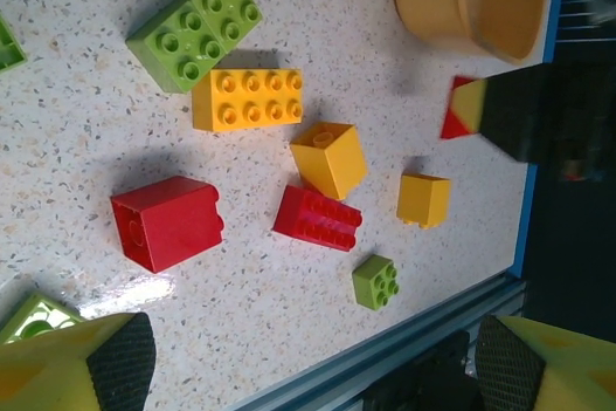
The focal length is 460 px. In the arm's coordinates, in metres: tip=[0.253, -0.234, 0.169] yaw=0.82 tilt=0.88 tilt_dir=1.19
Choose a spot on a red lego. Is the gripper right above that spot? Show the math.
Red lego: pixel (170, 223)
Where the gripper would land: (47, 203)
Gap right in the image ≈ 0.041 m
Gap up in the image ≈ -0.011 m
Image right, in the arm's axes = (cos(yaw), sin(yaw)) = (cos(0.82), sin(0.82)) = (0.682, 0.731)
Image up, in the arm's axes = (-sin(yaw), cos(yaw)) = (-0.731, 0.682)
Move = gap right * image right + gap up * image up = 0.041 * (0.682, 0.731) + (-0.011) * (-0.731, 0.682) = (0.036, 0.022) m
New position = tip + move = (0.253, -0.234) + (0.036, 0.022) = (0.289, -0.212) m
Length of the move = sqrt(0.036^2 + 0.022^2) = 0.042 m
Lined up (within 0.02 m)? 0.042 >= 0.02, so no
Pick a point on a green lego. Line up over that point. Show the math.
Green lego: pixel (180, 45)
Where the gripper would land: (47, 203)
Gap right in the image ≈ 0.055 m
Gap up in the image ≈ 0.069 m
Image right, in the arm's axes = (cos(yaw), sin(yaw)) = (cos(0.82), sin(0.82)) = (0.682, 0.731)
Image up, in the arm's axes = (-sin(yaw), cos(yaw)) = (-0.731, 0.682)
Move = gap right * image right + gap up * image up = 0.055 * (0.682, 0.731) + 0.069 * (-0.731, 0.682) = (-0.013, 0.087) m
New position = tip + move = (0.253, -0.234) + (-0.013, 0.087) = (0.240, -0.147) m
Length of the move = sqrt((-0.013)^2 + 0.087^2) = 0.088 m
Lined up before the move (within 0.02 m)? 0.088 >= 0.02, so no
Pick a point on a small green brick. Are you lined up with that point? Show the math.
Small green brick: pixel (40, 316)
Where the gripper would land: (47, 203)
Gap right in the image ≈ -0.011 m
Gap up in the image ≈ -0.045 m
Image right, in the arm's axes = (cos(yaw), sin(yaw)) = (cos(0.82), sin(0.82)) = (0.682, 0.731)
Image up, in the arm's axes = (-sin(yaw), cos(yaw)) = (-0.731, 0.682)
Move = gap right * image right + gap up * image up = -0.011 * (0.682, 0.731) + (-0.045) * (-0.731, 0.682) = (0.025, -0.039) m
New position = tip + move = (0.253, -0.234) + (0.025, -0.039) = (0.278, -0.273) m
Length of the move = sqrt(0.025^2 + (-0.039)^2) = 0.046 m
Lined up (within 0.02 m)? 0.046 >= 0.02, so no
